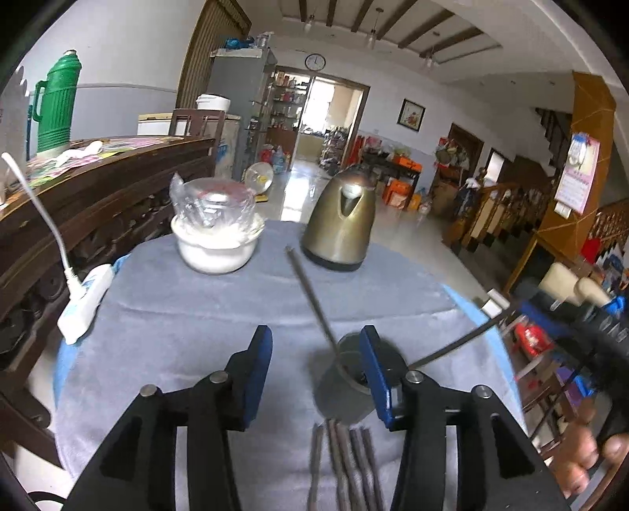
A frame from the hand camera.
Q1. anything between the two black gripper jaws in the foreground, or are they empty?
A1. Nothing gripped, the jaws are open.

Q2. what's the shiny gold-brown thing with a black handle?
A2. An electric kettle.

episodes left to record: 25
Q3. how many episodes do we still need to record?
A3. There are 25 episodes left to record.

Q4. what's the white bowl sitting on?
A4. The white bowl is on the grey cloth covering the table.

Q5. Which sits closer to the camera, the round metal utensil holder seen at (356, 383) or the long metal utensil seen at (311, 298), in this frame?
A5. the round metal utensil holder

